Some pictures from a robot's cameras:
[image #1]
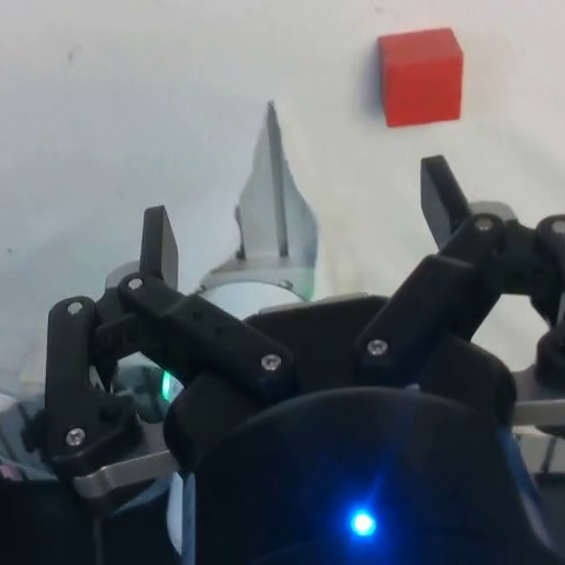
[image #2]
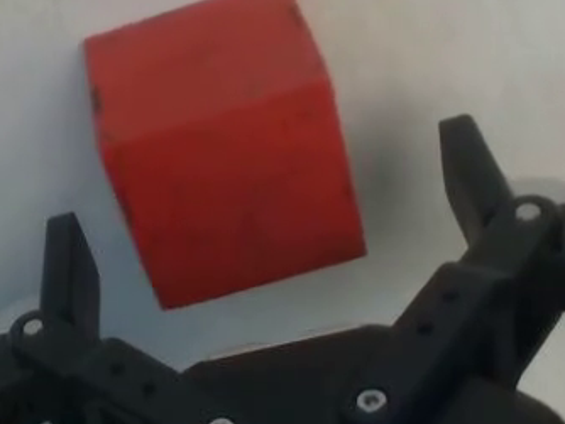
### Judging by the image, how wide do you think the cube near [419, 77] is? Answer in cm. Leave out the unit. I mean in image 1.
5.5

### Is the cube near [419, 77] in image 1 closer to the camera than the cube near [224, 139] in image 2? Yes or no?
No.

